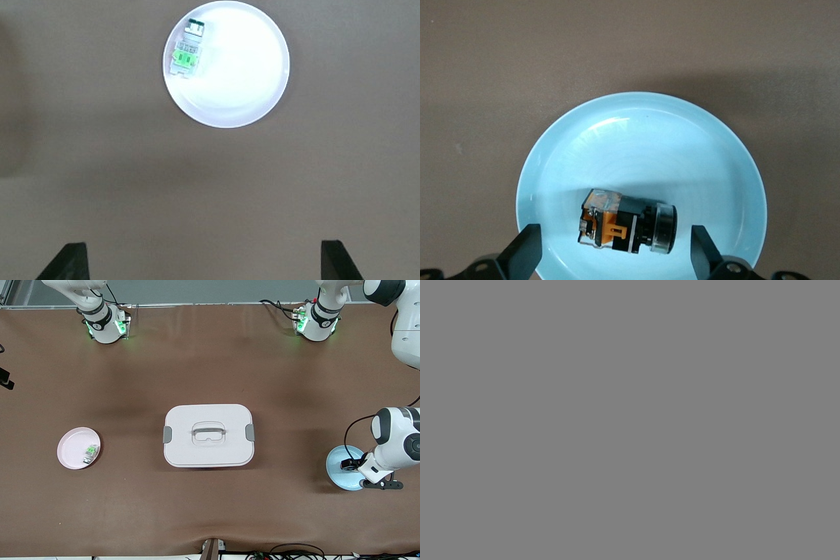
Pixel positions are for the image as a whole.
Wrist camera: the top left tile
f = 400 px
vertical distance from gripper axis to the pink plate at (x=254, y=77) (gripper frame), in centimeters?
Up 4.9 centimeters
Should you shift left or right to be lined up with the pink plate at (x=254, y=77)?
Right
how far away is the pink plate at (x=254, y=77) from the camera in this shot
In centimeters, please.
Roughly 59.1 centimeters
